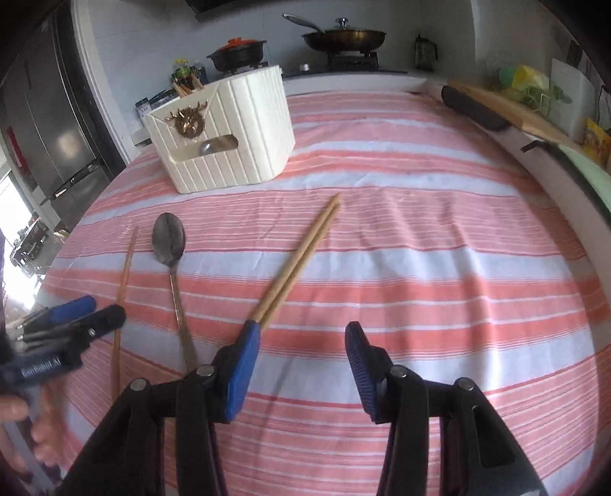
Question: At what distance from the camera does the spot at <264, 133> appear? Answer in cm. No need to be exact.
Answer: 21 cm.

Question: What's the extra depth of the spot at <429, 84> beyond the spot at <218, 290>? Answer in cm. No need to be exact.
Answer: 26 cm.

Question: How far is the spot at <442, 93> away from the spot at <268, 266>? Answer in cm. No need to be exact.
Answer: 58 cm.

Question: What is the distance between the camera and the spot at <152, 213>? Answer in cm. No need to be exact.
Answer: 27 cm.

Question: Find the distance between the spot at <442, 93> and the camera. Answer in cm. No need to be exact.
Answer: 37 cm.

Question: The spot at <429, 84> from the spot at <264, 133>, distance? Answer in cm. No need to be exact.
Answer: 58 cm.

